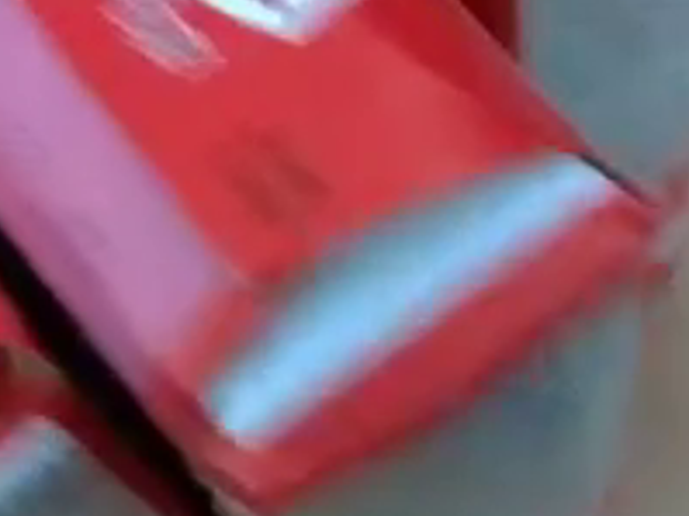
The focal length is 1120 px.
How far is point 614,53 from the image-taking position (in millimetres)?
132

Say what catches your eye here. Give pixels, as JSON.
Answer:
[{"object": "red boxes", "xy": [278, 219]}]

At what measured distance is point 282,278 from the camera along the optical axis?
87mm

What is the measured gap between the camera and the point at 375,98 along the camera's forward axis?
9.4 cm

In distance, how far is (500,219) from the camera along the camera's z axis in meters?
0.09
